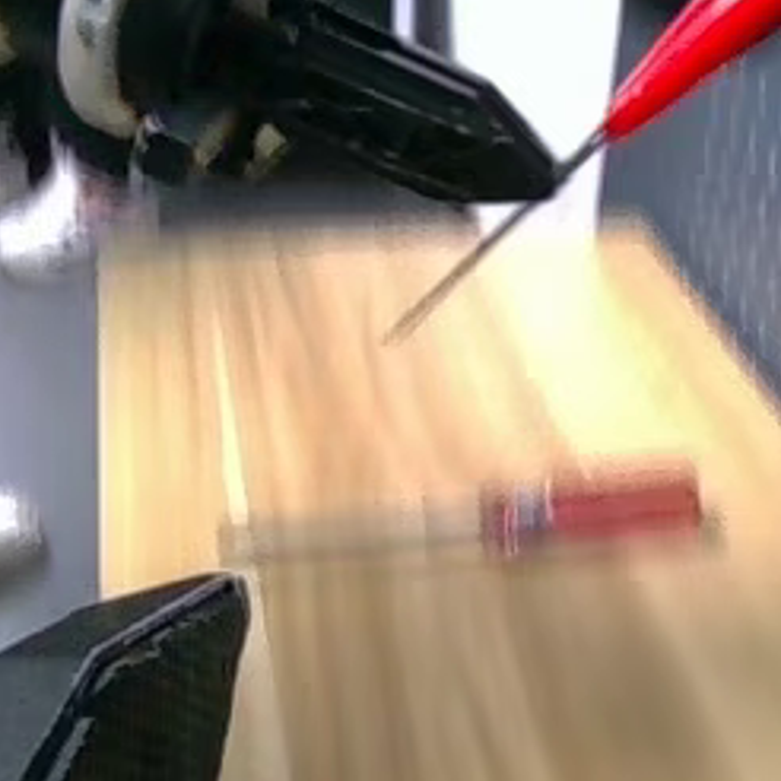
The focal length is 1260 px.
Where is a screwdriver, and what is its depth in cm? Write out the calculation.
Position in the image: (595, 506)
Edges: (226, 557), (701, 495)
Size in the image = √((701 − 226)² + (557 − 495)²) = 479 px
True size ≈ 18.2 cm
Distance = focal length × true size / size in the image = 1260 × 18.2 / 479 = 47.9 cm
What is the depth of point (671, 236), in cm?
69.9
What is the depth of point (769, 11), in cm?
27.4
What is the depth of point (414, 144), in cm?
31.7
